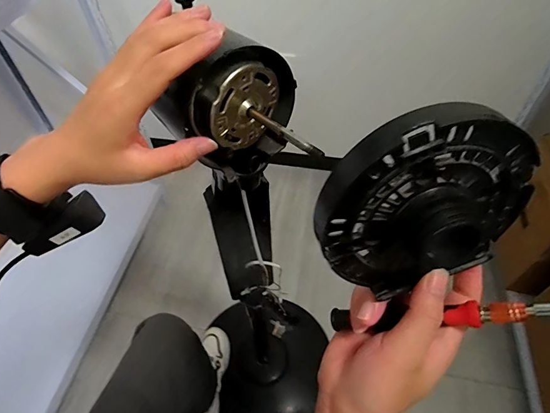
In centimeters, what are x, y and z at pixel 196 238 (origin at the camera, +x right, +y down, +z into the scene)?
(-29.6, 11.8, 138.0)

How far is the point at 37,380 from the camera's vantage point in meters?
1.007

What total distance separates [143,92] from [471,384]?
1.149 meters

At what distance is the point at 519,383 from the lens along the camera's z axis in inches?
39.50

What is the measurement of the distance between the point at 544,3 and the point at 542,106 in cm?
29.0

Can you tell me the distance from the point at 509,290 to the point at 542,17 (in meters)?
0.778

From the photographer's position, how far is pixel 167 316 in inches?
26.98

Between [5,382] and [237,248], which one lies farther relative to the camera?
[5,382]

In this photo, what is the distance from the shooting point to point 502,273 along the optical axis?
1.135m

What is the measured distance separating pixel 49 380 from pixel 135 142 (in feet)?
3.397

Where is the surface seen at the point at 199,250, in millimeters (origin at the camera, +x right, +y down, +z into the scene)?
(-281, 163, 1364)

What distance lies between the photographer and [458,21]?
113.1 centimetres

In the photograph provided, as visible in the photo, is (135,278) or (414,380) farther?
(135,278)

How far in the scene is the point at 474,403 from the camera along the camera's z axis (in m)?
0.998

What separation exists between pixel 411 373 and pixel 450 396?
3.280 ft

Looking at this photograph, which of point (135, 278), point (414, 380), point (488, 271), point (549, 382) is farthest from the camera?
point (135, 278)

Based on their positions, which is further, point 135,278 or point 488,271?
point 135,278

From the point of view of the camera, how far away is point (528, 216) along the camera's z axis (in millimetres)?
1029

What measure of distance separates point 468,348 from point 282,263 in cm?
68.3

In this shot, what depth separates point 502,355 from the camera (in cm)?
109.3

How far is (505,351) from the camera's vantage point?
108.9cm

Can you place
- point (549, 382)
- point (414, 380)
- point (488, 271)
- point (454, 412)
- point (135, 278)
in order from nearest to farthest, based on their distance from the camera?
point (414, 380), point (549, 382), point (454, 412), point (488, 271), point (135, 278)

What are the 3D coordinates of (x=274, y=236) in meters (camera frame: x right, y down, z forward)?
(-0.004, 0.115, 1.442)
